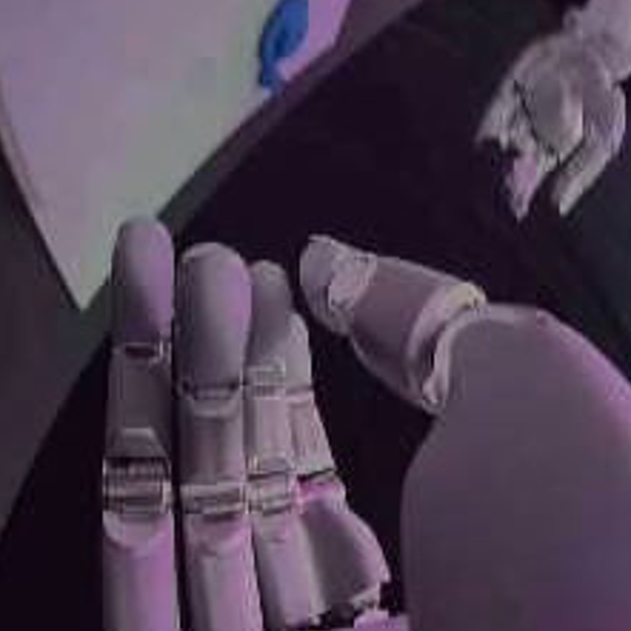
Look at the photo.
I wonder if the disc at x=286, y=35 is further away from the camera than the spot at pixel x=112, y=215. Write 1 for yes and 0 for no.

1

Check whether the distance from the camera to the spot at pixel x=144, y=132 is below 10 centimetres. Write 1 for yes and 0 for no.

0

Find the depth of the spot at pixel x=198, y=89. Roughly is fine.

Approximately 27 centimetres

